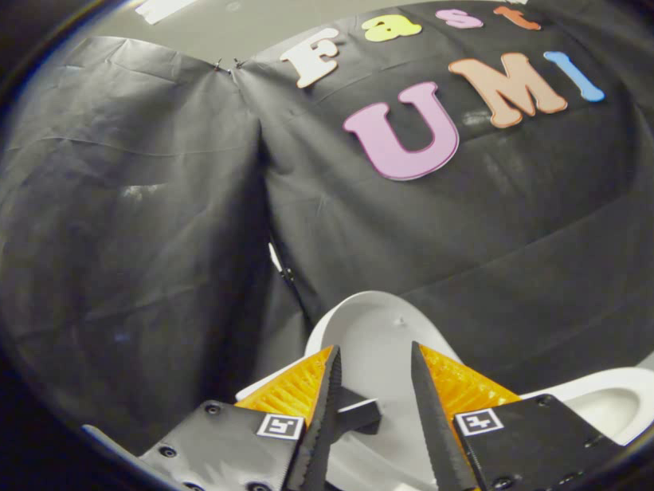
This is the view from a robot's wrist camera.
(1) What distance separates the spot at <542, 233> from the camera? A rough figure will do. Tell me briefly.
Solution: 0.52 m, roughly.
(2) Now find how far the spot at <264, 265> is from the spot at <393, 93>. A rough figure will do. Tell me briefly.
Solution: roughly 0.68 m
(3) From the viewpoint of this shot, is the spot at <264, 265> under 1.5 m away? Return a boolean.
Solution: True
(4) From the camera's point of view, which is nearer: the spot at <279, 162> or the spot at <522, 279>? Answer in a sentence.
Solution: The spot at <522, 279> is nearer.
